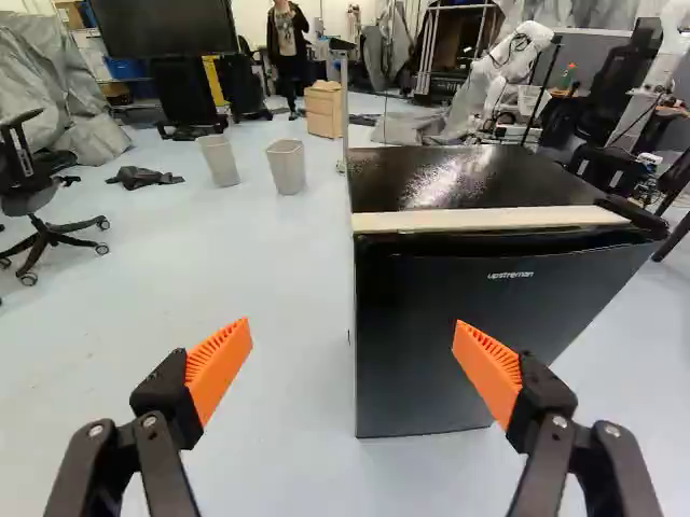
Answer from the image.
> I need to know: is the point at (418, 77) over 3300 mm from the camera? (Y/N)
Y
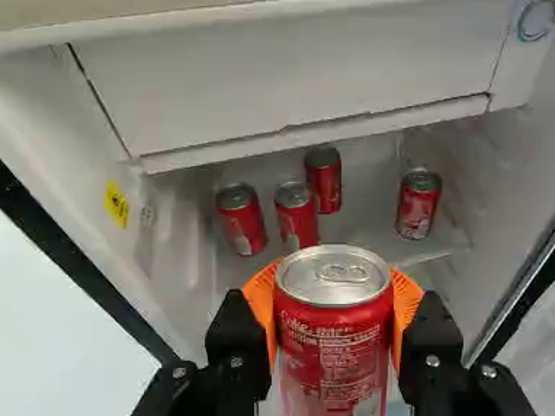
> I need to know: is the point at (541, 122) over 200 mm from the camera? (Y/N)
Y
